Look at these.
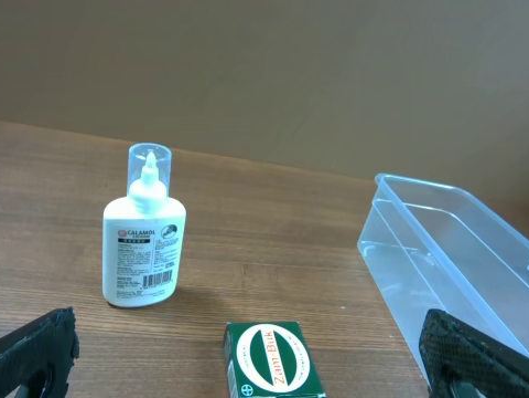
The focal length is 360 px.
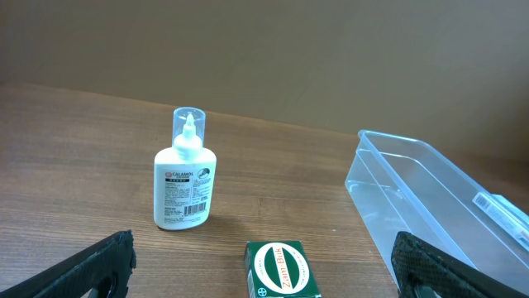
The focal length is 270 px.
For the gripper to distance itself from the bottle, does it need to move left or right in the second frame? Right
